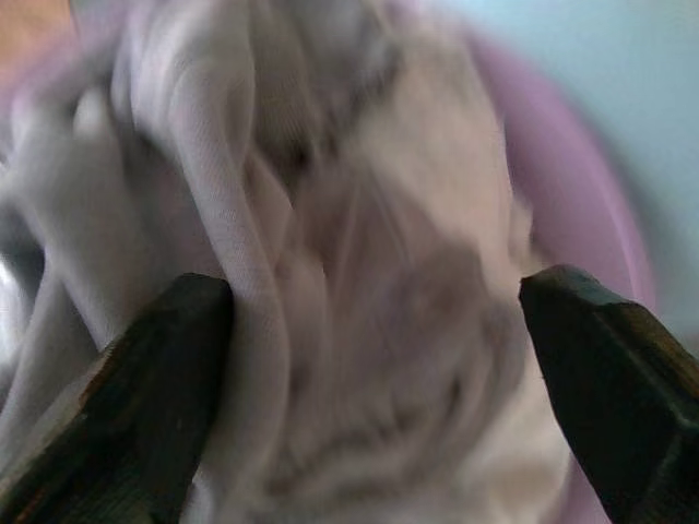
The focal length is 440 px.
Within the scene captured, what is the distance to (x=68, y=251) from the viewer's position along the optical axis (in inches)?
3.76

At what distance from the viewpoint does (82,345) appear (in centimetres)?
9.5

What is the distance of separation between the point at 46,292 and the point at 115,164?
33 millimetres

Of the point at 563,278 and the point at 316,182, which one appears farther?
the point at 316,182

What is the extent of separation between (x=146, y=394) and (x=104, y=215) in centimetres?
4.3

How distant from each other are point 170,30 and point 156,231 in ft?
0.175

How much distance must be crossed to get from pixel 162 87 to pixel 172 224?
3.0 cm

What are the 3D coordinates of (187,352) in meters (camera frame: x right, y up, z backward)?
(-0.027, -0.016, -0.073)

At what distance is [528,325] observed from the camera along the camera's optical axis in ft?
0.336

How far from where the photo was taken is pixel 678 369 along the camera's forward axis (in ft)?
0.200

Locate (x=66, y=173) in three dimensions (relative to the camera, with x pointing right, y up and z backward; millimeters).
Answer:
(-59, 17, -93)

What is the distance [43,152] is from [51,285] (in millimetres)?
29

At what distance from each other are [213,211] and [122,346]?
0.030 meters

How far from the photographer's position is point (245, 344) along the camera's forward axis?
0.091 metres

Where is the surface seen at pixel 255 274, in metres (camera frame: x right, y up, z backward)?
(-0.020, -0.004, -0.095)

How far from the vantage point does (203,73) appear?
0.093 metres

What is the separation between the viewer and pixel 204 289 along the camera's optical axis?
8.2 centimetres

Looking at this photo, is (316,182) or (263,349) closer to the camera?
(263,349)

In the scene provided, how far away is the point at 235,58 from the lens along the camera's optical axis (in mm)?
103

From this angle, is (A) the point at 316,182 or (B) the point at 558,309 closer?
(B) the point at 558,309

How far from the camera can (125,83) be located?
4.34 inches
